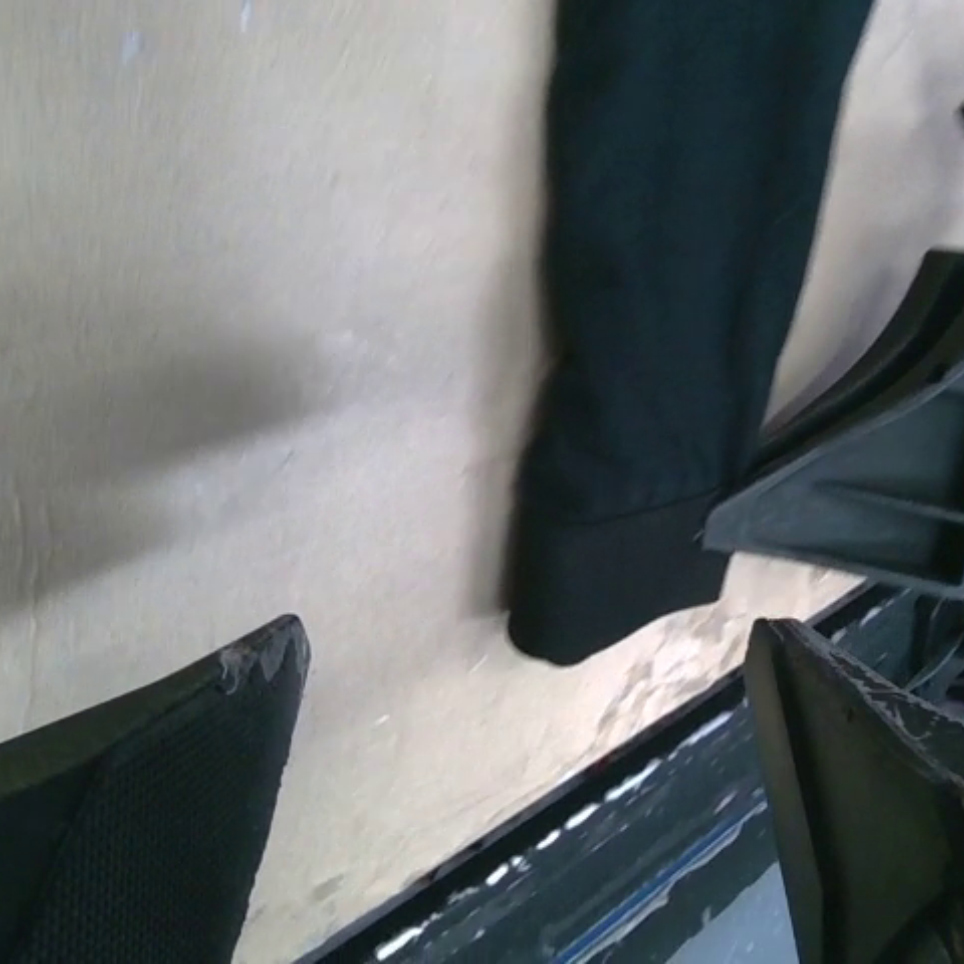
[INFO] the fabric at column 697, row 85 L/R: right
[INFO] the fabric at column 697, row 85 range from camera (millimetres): 205
